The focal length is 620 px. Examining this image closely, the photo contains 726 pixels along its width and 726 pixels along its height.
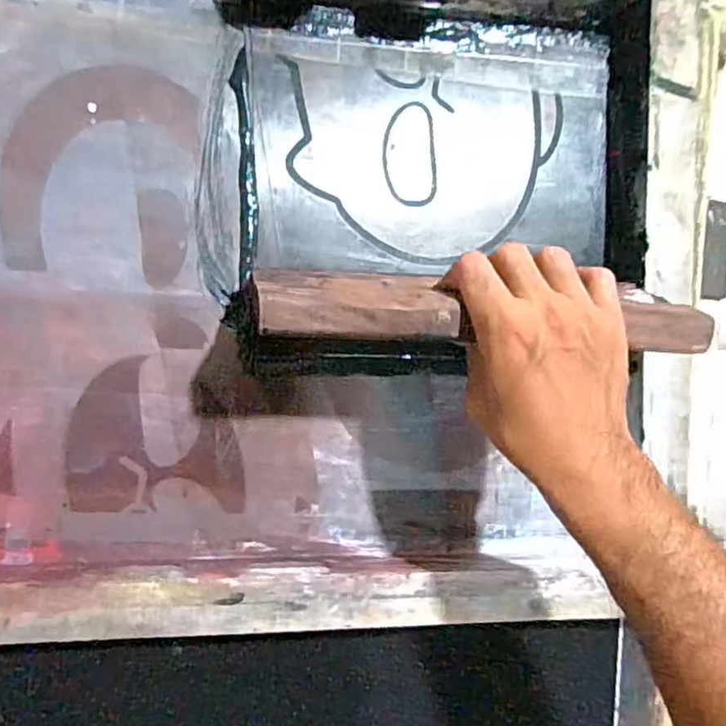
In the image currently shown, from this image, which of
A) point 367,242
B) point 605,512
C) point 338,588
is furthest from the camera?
point 367,242

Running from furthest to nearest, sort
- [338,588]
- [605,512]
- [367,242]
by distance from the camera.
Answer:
[367,242] → [338,588] → [605,512]

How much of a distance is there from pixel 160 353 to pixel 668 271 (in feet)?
1.181

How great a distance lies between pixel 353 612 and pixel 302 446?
0.381 feet

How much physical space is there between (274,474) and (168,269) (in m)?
0.159

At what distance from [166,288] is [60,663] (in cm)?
26.9

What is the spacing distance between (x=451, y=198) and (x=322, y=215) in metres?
0.097

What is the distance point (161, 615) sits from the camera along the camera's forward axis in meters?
0.378

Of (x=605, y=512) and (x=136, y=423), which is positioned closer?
(x=605, y=512)

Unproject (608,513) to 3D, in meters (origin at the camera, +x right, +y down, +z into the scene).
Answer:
(0.117, 0.073, 0.305)

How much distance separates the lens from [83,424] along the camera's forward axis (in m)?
0.403

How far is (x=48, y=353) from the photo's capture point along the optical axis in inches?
15.61

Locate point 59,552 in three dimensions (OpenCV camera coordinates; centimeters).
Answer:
(-20.0, 12.5, 39.5)

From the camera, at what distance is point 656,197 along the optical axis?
0.459 m

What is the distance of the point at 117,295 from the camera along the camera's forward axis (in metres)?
0.413

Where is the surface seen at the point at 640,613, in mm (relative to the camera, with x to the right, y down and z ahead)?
(129, 118, 296)

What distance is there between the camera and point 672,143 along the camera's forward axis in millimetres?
461

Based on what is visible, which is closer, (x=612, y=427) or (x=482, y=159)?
(x=612, y=427)

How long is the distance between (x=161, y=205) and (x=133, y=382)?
121 millimetres

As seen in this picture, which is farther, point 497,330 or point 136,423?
point 136,423

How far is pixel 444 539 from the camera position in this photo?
456mm

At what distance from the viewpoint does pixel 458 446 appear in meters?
0.462

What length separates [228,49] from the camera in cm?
43.7
